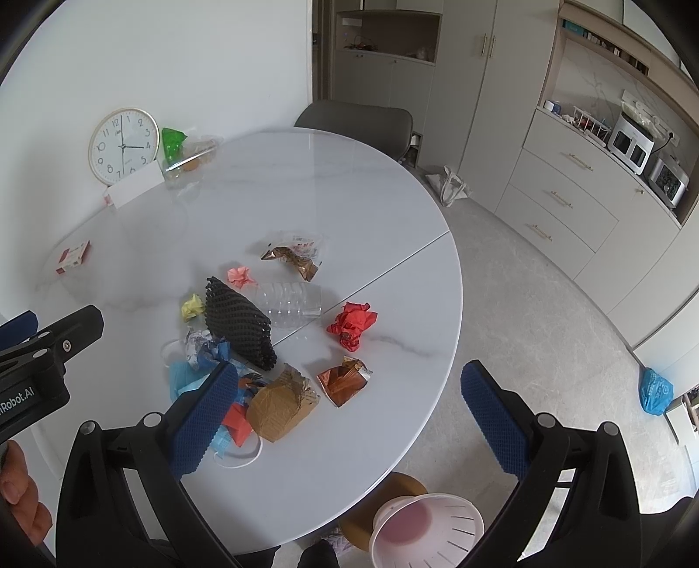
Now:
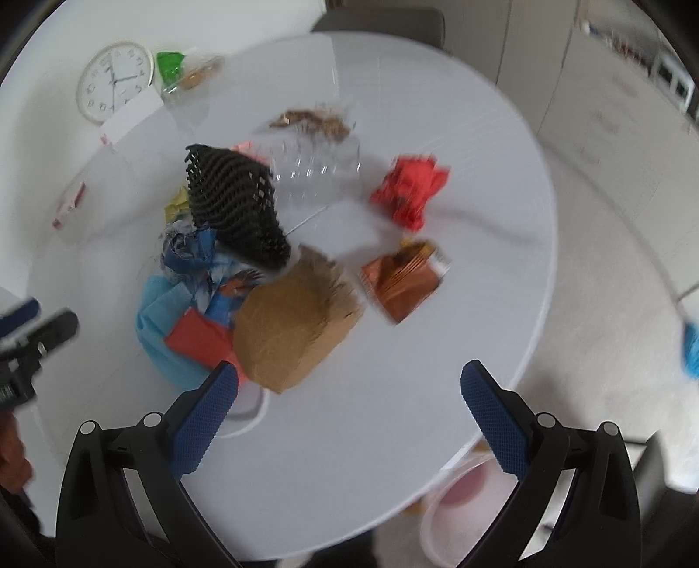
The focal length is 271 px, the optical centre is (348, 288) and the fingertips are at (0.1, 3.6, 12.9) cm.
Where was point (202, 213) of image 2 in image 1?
[216, 325]
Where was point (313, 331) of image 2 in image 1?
[293, 412]
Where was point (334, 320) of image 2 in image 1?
[303, 406]
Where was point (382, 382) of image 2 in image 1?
[330, 440]
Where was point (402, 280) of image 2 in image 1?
[342, 382]
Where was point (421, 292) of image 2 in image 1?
[354, 388]
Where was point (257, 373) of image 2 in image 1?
[262, 431]
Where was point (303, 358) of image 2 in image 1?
[287, 424]
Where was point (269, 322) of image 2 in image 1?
[270, 406]
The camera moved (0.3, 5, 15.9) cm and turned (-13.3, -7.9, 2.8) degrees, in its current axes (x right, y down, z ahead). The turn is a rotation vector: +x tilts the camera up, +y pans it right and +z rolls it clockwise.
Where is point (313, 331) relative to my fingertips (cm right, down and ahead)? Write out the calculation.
Same point in image 1: (293, 412)
Lens distortion: too large to triangulate
Depth ~ 16.3 cm
Right of the camera = (x - centre x) * depth / focal length = (313 - 348) * 16.3 / 271 = -2.1 cm
Down from the camera = (y - centre y) * depth / focal length = (331 - 288) * 16.3 / 271 = 2.6 cm
Offset = (right, down, depth) - fingertips = (-2.1, 2.6, 16.3) - (0.1, 3.6, 12.9) = (-2.2, -1.0, 3.4) cm
Between the fingers? no
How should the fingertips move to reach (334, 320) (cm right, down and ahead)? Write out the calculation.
Same point in image 1: (303, 406)
Lens distortion: too large to triangulate
Depth ~ 16.5 cm
Right of the camera = (x - centre x) * depth / focal length = (334 - 348) * 16.5 / 271 = -0.9 cm
Down from the camera = (y - centre y) * depth / focal length = (320 - 288) * 16.5 / 271 = 1.9 cm
Offset = (right, down, depth) - fingertips = (-0.9, 1.9, 16.5) - (0.1, 3.6, 12.9) = (-1.0, -1.7, 3.6) cm
Between the fingers? no
